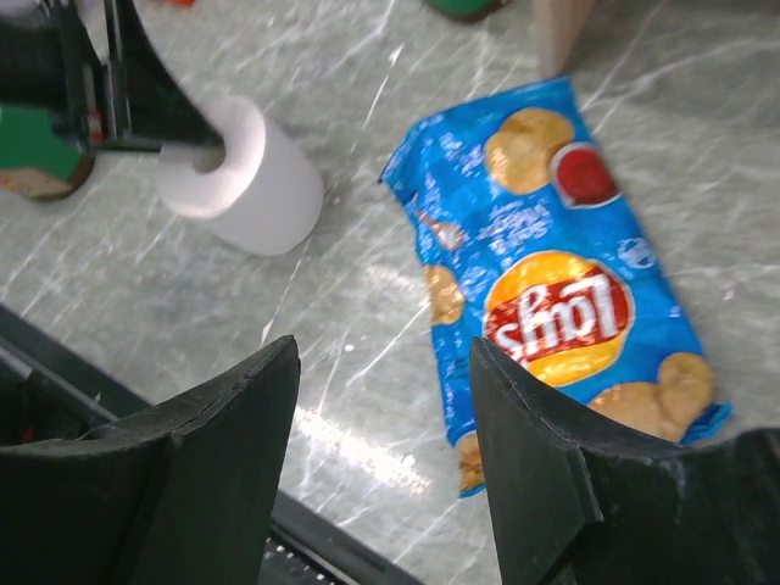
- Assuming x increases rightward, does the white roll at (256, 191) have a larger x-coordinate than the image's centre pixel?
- no
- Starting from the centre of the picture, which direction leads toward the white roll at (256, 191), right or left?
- left
